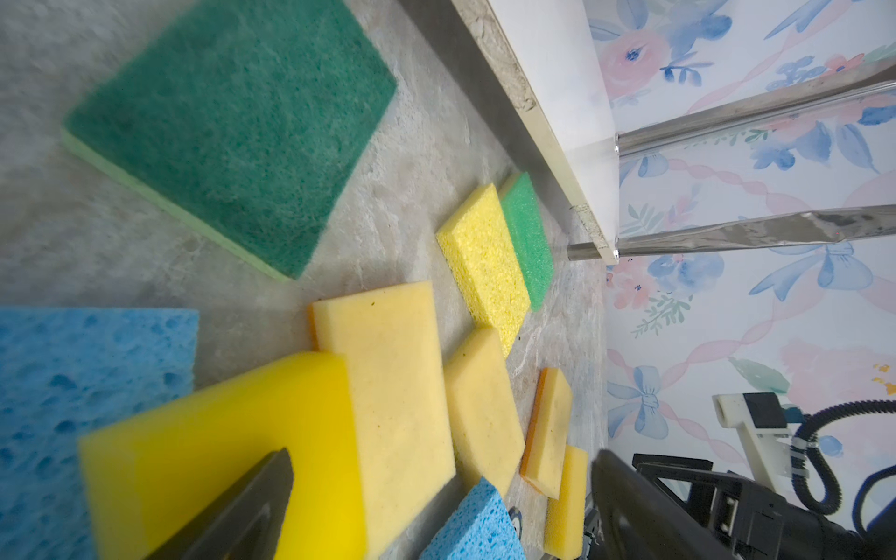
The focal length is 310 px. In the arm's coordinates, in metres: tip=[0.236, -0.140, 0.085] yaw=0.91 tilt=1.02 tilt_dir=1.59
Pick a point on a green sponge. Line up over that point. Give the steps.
Green sponge: at (231, 125)
Spot straight below the gripper: (342, 435)
Offset right in the image ≈ -0.041 m
Offset up in the image ≈ 0.104 m
Image right, in the arm's axes = (cos(yaw), sin(yaw)) = (cos(0.91), sin(0.91)) = (0.614, 0.790)
Image up, in the arm's axes = (-sin(yaw), cos(yaw)) = (-0.790, 0.614)
Move = offset right × image right + offset up × image up = -0.041 × (0.614, 0.790) + 0.104 × (-0.790, 0.614) = (-0.107, 0.031) m
Goal = tip + move = (0.236, -0.140) + (-0.107, 0.031) = (0.129, -0.109) m
Length of the move = √((-0.107)² + 0.031²) = 0.111 m
Lined up to begin with (within 0.02 m)? 0.111 ≥ 0.02, so no
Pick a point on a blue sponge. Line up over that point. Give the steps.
Blue sponge: at (91, 366)
Spot straight below the gripper: (342, 435)
Offset right in the image ≈ -0.067 m
Offset up in the image ≈ 0.031 m
Image right, in the arm's axes = (cos(yaw), sin(yaw)) = (cos(0.91), sin(0.91)) = (0.614, 0.790)
Image up, in the arm's axes = (-sin(yaw), cos(yaw)) = (-0.790, 0.614)
Move = offset right × image right + offset up × image up = -0.067 × (0.614, 0.790) + 0.031 × (-0.790, 0.614) = (-0.066, -0.034) m
Goal = tip + move = (0.236, -0.140) + (-0.066, -0.034) = (0.170, -0.174) m
Length of the move = √((-0.066)² + (-0.034)²) = 0.074 m
Lined up to begin with (within 0.02 m)? 0.074 ≥ 0.02, so no
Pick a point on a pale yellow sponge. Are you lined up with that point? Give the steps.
Pale yellow sponge: at (474, 236)
Spot straight below the gripper: (342, 435)
Offset right in the image ≈ 0.122 m
Offset up in the image ≈ 0.102 m
Image right, in the arm's axes = (cos(yaw), sin(yaw)) = (cos(0.91), sin(0.91)) = (0.614, 0.790)
Image up, in the arm's axes = (-sin(yaw), cos(yaw)) = (-0.790, 0.614)
Move = offset right × image right + offset up × image up = 0.122 × (0.614, 0.790) + 0.102 × (-0.790, 0.614) = (-0.006, 0.159) m
Goal = tip + move = (0.236, -0.140) + (-0.006, 0.159) = (0.230, 0.019) m
Length of the move = √((-0.006)² + 0.159²) = 0.159 m
Lined up (within 0.02 m)? 0.159 ≥ 0.02, so no
